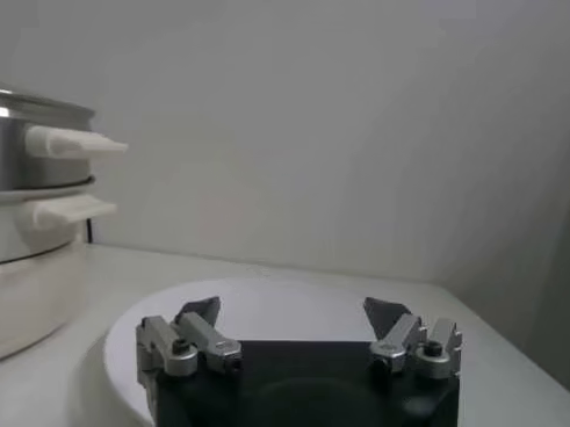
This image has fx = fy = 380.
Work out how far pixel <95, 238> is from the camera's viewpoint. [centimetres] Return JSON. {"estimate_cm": 67.0}
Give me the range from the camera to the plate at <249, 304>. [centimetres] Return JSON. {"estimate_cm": 46.2}
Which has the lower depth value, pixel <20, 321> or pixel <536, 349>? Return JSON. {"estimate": "pixel <20, 321>"}
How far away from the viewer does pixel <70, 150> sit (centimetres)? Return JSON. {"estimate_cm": 29.6}
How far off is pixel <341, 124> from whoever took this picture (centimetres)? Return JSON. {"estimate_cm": 62.8}
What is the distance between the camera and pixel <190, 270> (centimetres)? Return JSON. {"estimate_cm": 59.8}
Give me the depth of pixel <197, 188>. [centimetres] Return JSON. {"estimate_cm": 65.0}
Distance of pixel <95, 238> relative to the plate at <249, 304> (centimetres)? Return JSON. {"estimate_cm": 36.7}
